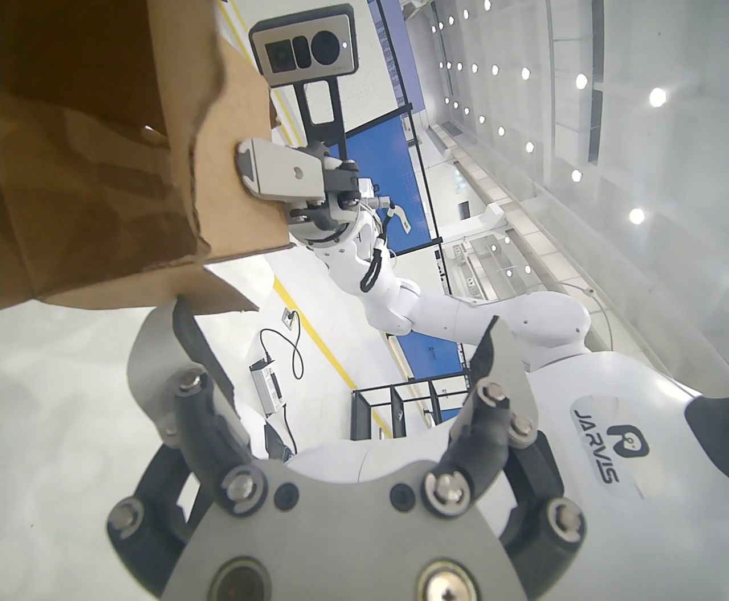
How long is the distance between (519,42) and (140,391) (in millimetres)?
6615

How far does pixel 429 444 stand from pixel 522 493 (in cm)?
38.7

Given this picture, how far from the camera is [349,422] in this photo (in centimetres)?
236.9

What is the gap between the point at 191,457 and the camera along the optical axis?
0.06m

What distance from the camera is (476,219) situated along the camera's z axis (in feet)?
18.69

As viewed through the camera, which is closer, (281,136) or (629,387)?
(629,387)

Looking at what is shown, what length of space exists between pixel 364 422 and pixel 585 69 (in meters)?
5.36

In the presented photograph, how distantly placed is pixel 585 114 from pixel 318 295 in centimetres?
472.3

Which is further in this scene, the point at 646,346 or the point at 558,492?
the point at 646,346

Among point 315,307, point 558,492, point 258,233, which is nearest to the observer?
point 558,492

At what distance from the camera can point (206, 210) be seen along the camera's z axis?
3.06 inches

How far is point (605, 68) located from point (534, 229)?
266.4 cm

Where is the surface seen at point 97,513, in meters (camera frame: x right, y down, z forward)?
(-0.263, 0.218, 0.256)

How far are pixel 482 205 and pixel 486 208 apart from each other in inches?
9.08

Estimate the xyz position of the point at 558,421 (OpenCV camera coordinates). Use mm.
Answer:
(224, 124, 278)

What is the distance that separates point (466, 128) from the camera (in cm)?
628.7

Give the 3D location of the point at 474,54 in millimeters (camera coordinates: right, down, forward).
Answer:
(2576, -5138, 5223)

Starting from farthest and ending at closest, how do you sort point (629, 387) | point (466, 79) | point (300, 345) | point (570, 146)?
1. point (466, 79)
2. point (570, 146)
3. point (300, 345)
4. point (629, 387)

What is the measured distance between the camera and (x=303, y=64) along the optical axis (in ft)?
0.56

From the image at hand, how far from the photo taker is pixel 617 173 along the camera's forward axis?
3484 mm

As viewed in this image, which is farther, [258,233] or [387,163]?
[387,163]

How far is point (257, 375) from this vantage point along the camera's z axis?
4.573 feet

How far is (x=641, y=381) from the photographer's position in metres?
0.28
